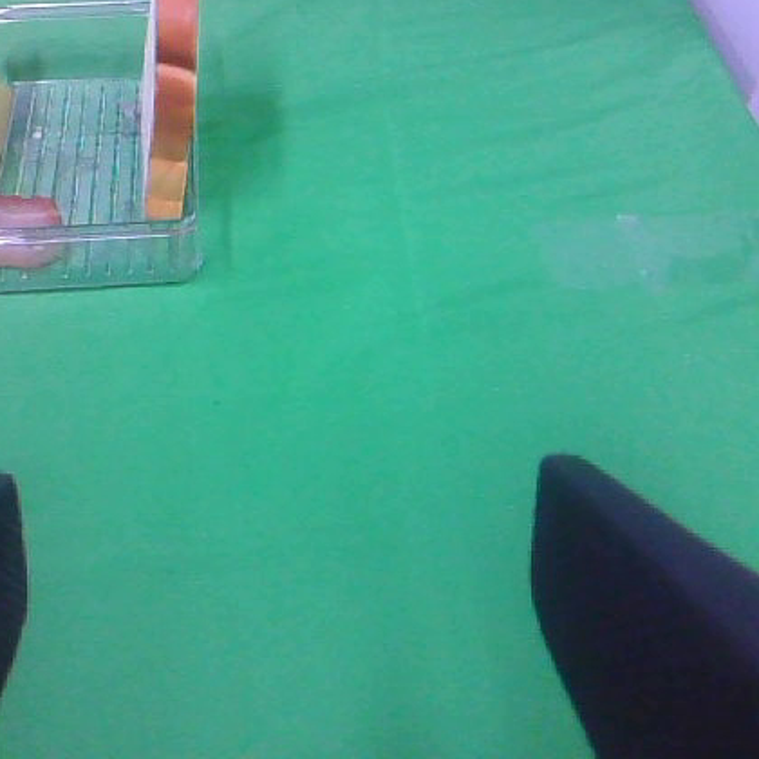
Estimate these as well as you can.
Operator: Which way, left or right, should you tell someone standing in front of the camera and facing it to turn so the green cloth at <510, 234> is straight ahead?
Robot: Left
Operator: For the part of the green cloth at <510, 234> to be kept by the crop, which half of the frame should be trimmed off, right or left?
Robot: Left
